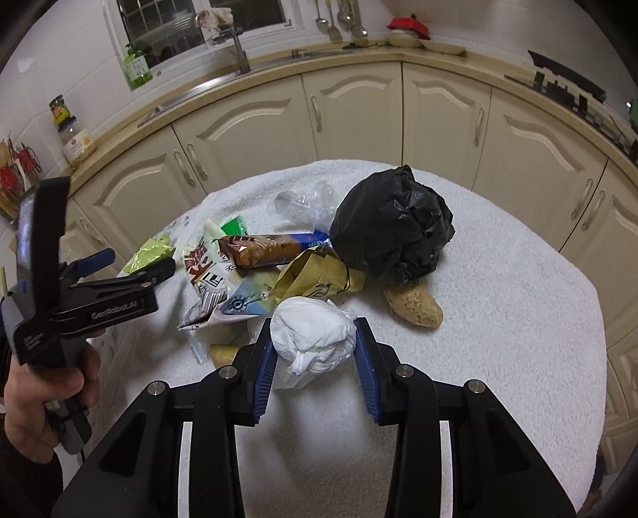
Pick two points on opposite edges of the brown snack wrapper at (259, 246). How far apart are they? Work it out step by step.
Actual span ≈ 2.3 cm
Edge pixels: (259, 234), (259, 268)
Apparent span = 268 − 234 = 34 px
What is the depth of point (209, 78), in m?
0.858
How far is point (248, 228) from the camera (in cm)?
24.5
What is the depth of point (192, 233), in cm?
25.5
